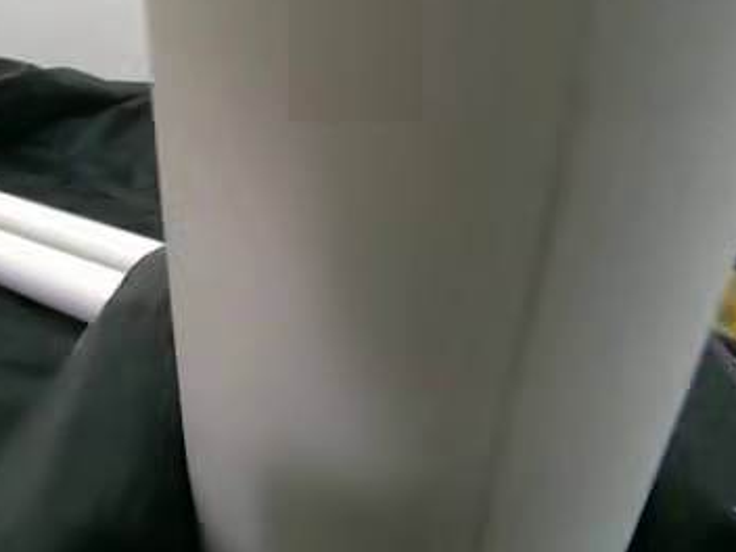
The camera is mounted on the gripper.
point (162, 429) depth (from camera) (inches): 2.4
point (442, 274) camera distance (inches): 2.0
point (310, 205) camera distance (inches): 2.0
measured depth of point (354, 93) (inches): 1.9
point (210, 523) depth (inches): 2.4
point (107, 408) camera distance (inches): 2.4
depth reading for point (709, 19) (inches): 1.8
